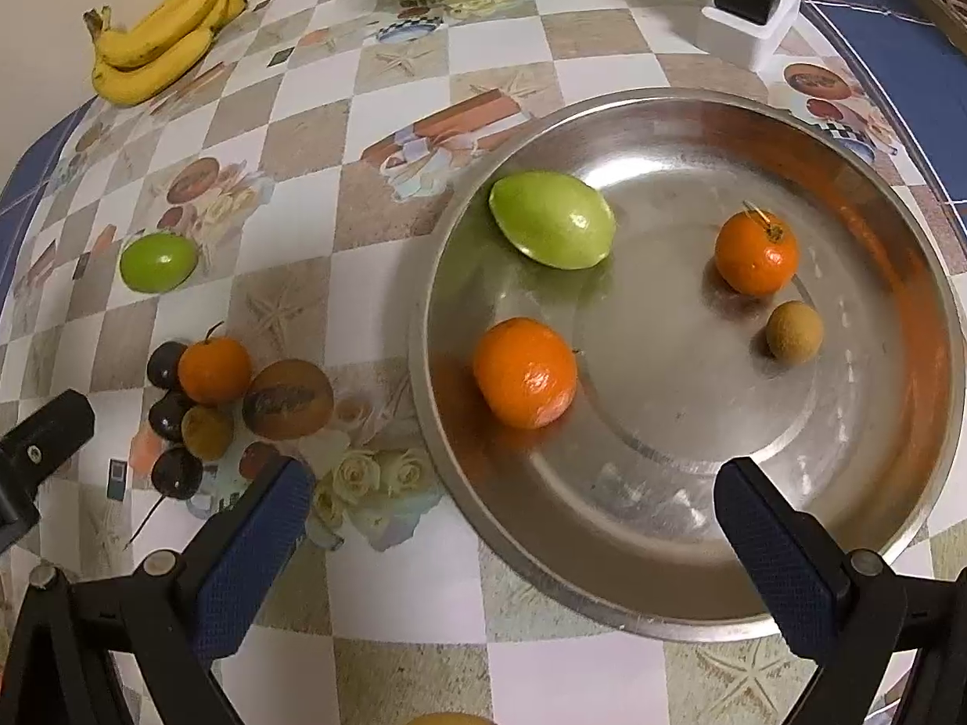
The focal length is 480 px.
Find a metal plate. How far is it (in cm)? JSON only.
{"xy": [599, 507], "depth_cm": 17.1}
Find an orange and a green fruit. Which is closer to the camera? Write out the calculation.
Orange: at (521, 363), depth ≈ 16.2 cm
Green fruit: at (560, 221), depth ≈ 18.5 cm
Depths: 16.2 < 18.5
Answer: orange
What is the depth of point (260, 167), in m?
0.28
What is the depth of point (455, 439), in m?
0.16
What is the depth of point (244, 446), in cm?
20.2
